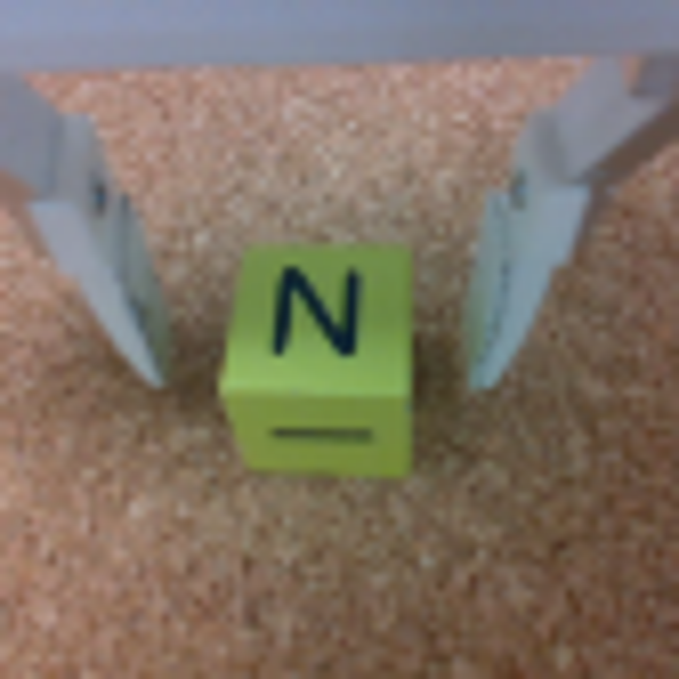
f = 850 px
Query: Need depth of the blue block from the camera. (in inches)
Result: I don't see any blue block in this image.
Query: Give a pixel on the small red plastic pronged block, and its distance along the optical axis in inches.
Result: I'd need a view that shows the small red plastic pronged block, and this one doesn't.
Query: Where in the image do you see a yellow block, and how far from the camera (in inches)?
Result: (327, 359), 6.6 inches
